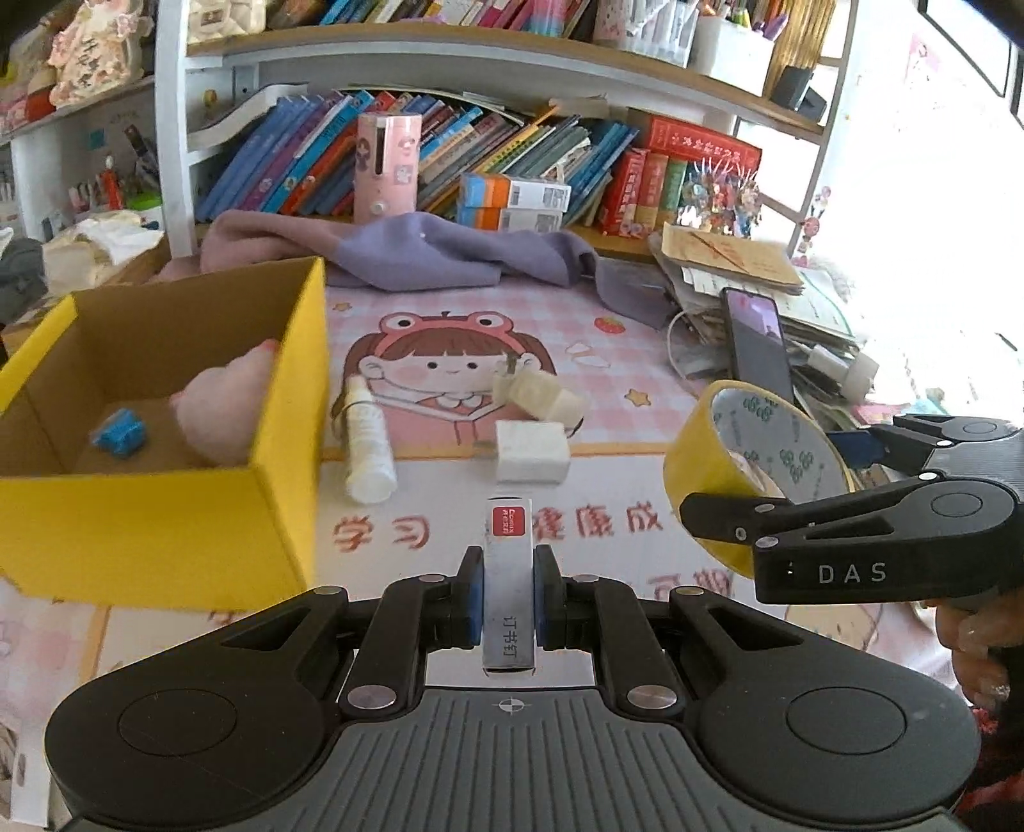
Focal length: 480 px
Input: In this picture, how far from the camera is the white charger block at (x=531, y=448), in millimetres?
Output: 321mm.
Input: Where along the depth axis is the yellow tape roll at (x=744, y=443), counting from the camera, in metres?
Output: 0.236m.
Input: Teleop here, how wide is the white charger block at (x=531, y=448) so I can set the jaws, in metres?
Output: 0.050m.
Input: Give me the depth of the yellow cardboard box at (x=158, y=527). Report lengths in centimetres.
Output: 16.3cm.
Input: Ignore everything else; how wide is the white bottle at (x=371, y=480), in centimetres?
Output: 2.6cm.
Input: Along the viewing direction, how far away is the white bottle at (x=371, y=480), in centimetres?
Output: 28.3cm.
